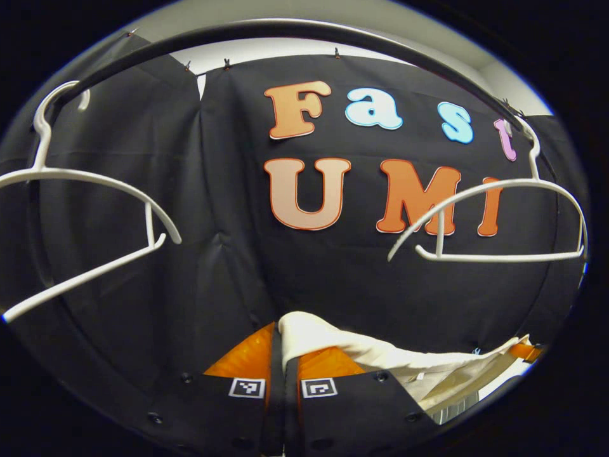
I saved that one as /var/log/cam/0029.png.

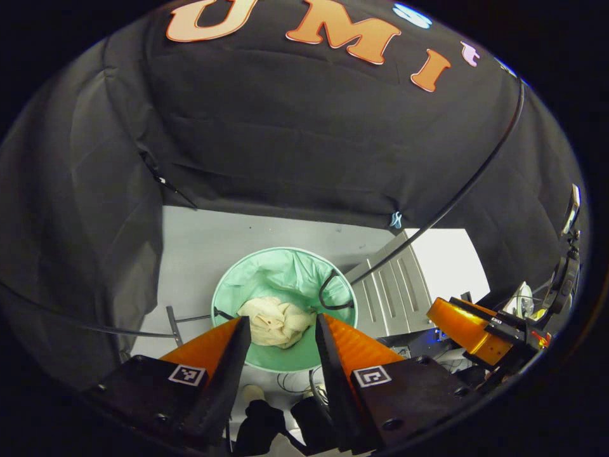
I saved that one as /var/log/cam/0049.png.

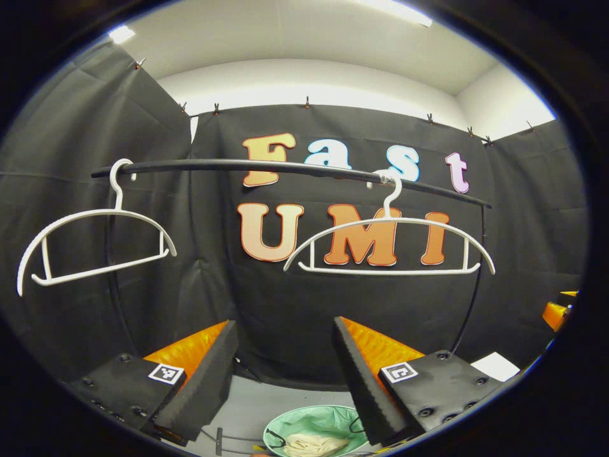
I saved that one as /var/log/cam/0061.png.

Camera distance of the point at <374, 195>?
0.910 metres
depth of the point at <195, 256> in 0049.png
1.004 metres
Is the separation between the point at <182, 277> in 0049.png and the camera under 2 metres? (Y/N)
Y
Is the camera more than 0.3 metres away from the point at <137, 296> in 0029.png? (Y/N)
Y
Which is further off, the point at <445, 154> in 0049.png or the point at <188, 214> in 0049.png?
The point at <188, 214> in 0049.png
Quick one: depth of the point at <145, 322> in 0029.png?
0.421 metres
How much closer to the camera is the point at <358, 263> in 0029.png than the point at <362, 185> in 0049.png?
0.202 metres
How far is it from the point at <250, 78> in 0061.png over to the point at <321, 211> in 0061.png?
1.292 metres
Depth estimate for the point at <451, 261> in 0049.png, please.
0.631 metres
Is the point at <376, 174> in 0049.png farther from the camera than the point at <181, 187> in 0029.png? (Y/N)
Y
